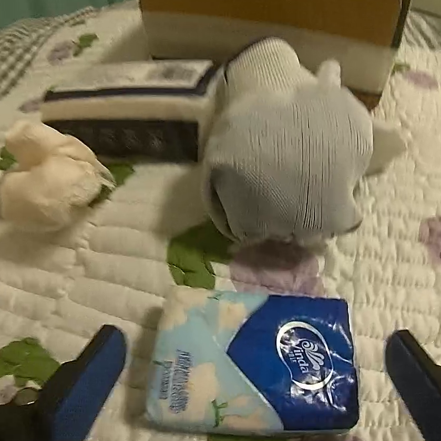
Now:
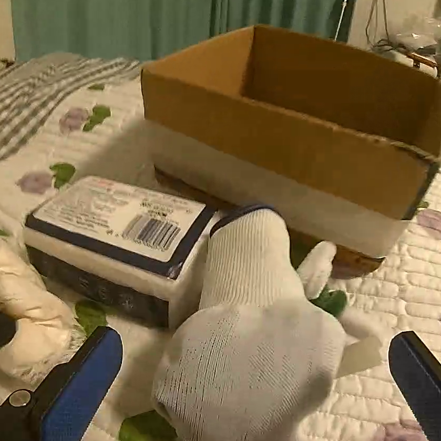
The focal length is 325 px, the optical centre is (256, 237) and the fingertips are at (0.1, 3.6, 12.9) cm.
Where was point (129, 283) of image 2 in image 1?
[157, 114]
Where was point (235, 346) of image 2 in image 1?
[277, 110]
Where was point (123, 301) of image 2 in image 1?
[152, 139]
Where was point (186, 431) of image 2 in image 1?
[245, 198]
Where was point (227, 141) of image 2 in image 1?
[222, 7]
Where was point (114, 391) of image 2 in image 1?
[155, 218]
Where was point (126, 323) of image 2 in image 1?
[156, 165]
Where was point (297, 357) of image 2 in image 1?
[334, 114]
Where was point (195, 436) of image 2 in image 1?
[254, 203]
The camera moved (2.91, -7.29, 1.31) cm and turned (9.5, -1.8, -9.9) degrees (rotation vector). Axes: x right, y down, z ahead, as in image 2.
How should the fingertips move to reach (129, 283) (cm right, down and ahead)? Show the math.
Match in image 1: (157, 114)
Lens distortion: too large to triangulate
Depth by eye ≈ 16.5 cm
Right of the camera ≈ -6.9 cm
Down from the camera ≈ 2.5 cm
Offset = (right, down, depth) − fingertips = (-6.9, 2.5, 16.5) − (0.1, 3.6, 12.9) = (-7.0, -1.1, 3.6) cm
Is that point where the fingertips would close? no
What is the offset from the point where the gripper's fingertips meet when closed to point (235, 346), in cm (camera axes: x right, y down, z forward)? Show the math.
Match in image 1: (277, 110)
Lens distortion: small
Without the rotation = (277, 110) rotated by (-9.5, 1.8, 9.9) degrees = (302, 174)
Disparity in y = 174 − 346 = -172 px
Pixels from centre = 174 − 237 = -63 px
Depth = (focal length × move down − pixels from centre × move ahead) / disparity = (325 × (-7.29) − (-63) × 1.31) / (-172) = (-2369.25 − (-82.53)) / (-172) = -2286.72 / (-172) = 13.3 cm
Right of the camera = (x − centre x) × depth / focal length = (235 − 256) × 13.3 / 325 = -0.9 cm
Down from the camera = (y − centre y) × depth / focal length = (346 − 237) × 13.3 / 325 = 4.5 cm
Offset = (right, down, depth) − fingertips = (-0.9, 4.5, 13.3) − (0.1, 3.6, 12.9) = (-1.0, 0.9, 0.4) cm
Is that point where the fingertips would close? maybe
